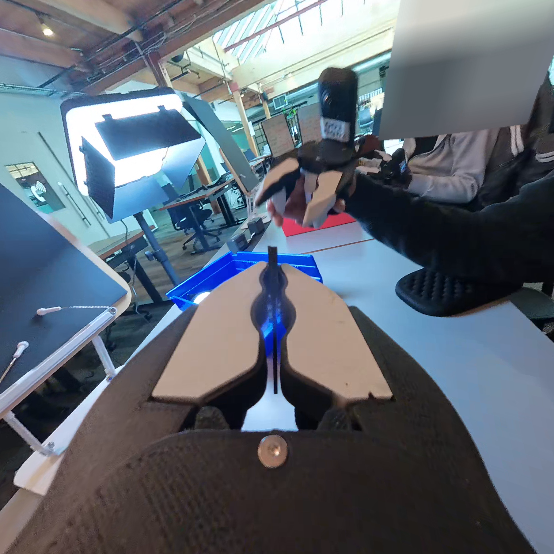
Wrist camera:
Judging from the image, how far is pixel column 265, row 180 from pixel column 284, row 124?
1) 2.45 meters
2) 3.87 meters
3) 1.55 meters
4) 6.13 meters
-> 1
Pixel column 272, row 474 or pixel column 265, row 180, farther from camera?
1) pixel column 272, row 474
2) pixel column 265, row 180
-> 2
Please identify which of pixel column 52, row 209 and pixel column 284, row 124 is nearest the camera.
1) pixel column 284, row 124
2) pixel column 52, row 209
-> 1
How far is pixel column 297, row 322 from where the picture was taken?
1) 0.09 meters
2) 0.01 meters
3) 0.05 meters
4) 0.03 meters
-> 1
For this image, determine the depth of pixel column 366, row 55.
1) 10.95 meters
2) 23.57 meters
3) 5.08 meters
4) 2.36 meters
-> 3
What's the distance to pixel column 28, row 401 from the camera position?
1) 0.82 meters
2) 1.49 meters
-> 2
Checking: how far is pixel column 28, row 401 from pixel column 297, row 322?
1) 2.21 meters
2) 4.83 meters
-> 1
